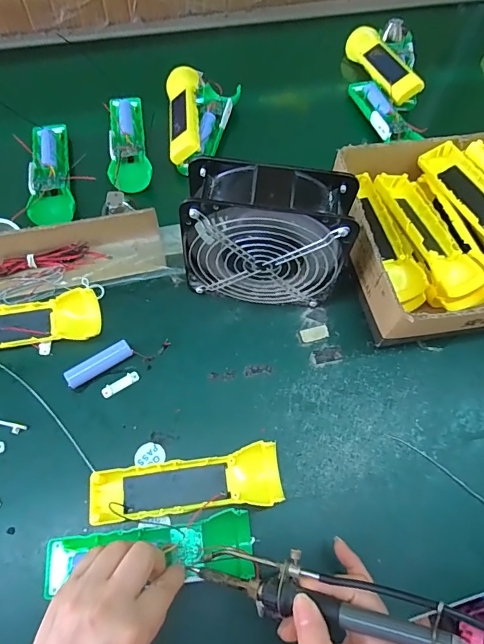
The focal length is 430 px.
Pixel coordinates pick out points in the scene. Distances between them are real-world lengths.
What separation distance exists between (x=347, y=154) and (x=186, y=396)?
31.6 centimetres

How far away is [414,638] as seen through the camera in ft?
0.824

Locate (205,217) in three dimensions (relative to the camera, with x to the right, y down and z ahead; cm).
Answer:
(-3.1, -8.8, 35.9)

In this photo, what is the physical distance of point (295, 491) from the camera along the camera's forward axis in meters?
0.387

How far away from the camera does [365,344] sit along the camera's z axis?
45.7cm

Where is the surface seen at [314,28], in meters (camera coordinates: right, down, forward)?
(0.143, -0.583, 0.844)

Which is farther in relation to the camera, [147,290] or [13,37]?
[13,37]

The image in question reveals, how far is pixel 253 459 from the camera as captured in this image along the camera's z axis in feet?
1.255

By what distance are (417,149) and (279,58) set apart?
535 millimetres

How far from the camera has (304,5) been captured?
0.781 m

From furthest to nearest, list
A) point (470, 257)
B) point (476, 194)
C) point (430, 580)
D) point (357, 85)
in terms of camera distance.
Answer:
point (357, 85)
point (476, 194)
point (470, 257)
point (430, 580)

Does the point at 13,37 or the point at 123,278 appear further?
the point at 13,37

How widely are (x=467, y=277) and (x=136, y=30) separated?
685 millimetres

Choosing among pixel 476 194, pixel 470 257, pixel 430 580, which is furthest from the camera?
pixel 476 194

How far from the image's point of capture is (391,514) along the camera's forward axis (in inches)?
15.15

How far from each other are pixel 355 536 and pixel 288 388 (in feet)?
0.472

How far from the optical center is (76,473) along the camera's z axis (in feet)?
1.269

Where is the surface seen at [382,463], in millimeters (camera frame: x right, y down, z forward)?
(133, 134, 402)

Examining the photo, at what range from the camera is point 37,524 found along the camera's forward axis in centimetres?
36.9

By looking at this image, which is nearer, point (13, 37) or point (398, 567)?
point (398, 567)

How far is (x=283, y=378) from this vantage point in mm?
435

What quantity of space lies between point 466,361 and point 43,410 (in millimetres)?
436
